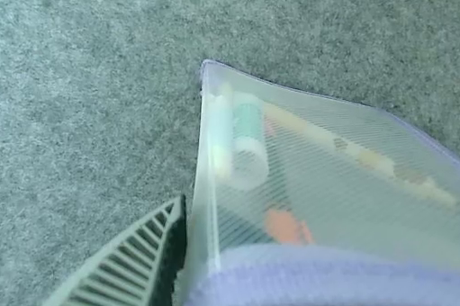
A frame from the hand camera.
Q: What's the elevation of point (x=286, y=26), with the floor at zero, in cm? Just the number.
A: 0.0
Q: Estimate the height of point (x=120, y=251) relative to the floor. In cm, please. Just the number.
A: 15.3
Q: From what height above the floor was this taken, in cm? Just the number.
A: 26.2
